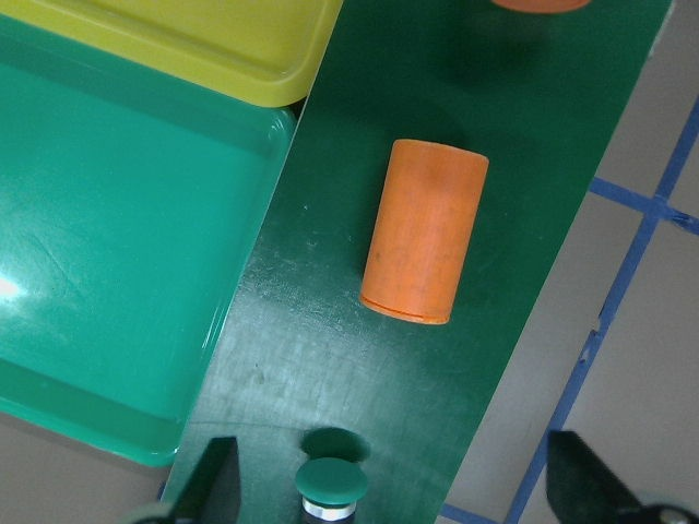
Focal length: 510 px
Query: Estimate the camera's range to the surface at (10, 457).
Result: Approximately 36.6 centimetres
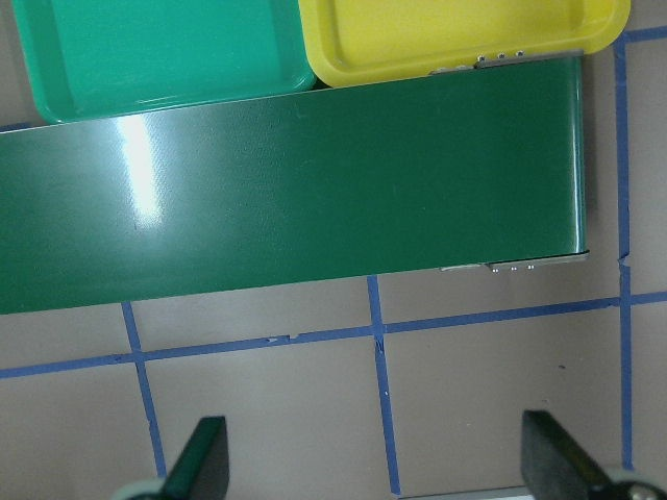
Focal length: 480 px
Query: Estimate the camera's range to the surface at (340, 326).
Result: Approximately 48.3 centimetres
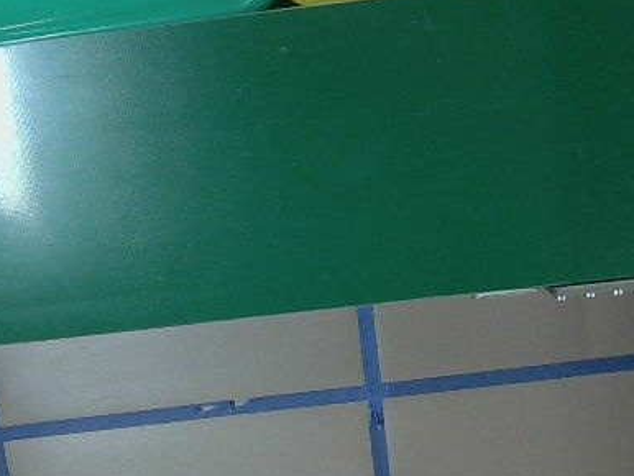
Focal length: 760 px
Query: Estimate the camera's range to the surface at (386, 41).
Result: Approximately 37.2 centimetres
